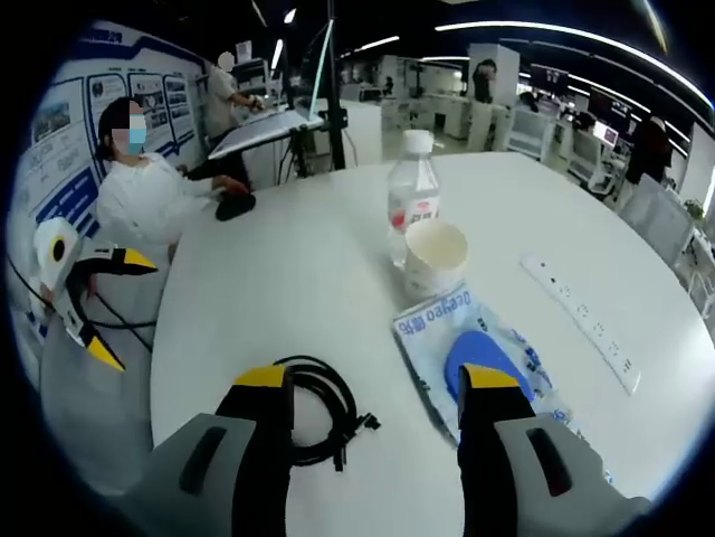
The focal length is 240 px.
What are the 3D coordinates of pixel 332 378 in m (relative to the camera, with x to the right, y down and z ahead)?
(-0.036, 0.112, 0.202)

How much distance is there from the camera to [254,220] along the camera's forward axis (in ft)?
1.398

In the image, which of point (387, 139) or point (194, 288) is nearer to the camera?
point (194, 288)

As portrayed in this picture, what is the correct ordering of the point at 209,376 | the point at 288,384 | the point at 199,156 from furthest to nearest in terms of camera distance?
the point at 199,156 > the point at 209,376 > the point at 288,384

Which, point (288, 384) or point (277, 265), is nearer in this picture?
point (288, 384)

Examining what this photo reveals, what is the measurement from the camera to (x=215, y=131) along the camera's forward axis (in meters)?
1.668

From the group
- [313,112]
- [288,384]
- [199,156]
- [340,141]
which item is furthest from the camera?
[199,156]

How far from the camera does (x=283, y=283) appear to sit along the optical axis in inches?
12.03

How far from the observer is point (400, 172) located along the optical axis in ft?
0.784

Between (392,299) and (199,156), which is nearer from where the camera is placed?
(392,299)

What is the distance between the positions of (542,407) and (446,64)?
5371 mm

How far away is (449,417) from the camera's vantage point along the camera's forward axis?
162 mm

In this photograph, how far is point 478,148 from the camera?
117.82 inches

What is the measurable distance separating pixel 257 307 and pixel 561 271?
1.530 ft

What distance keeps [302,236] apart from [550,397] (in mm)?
417

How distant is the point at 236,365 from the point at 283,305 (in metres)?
0.097

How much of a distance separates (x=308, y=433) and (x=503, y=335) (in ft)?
0.741

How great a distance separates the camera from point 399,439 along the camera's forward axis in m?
0.165

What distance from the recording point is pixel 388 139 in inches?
137.16

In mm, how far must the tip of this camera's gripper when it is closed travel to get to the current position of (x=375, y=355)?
110

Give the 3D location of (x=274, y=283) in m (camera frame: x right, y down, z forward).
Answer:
(-0.133, 0.031, 0.305)

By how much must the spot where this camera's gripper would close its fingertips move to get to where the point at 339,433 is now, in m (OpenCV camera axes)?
(-0.038, 0.091, 0.033)

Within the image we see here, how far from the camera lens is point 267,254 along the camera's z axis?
35.0 cm

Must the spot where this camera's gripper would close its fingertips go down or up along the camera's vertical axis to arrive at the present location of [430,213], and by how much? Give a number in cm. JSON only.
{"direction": "up", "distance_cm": 10.8}

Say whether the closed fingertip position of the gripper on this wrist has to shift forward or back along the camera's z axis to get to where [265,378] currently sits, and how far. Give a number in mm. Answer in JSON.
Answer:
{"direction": "back", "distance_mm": 43}

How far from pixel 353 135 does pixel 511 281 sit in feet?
6.026

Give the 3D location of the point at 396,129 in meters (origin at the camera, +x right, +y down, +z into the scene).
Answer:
(0.483, -2.508, 3.996)
